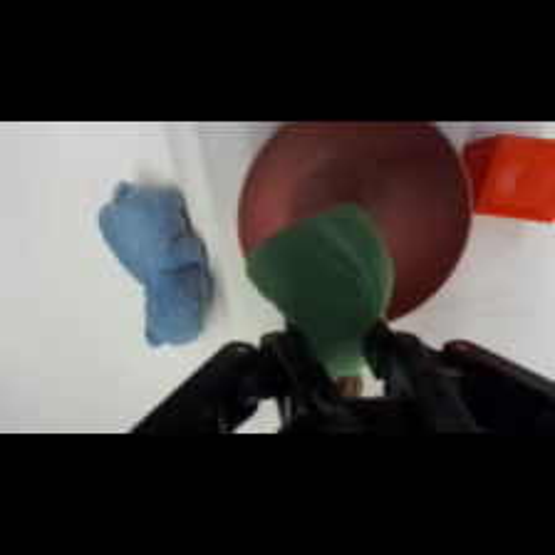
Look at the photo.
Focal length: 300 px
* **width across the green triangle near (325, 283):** 6 centimeters
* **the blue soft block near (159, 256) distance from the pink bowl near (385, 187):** 21 centimeters
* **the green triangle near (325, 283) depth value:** 14 centimeters
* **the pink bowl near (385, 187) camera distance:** 27 centimeters
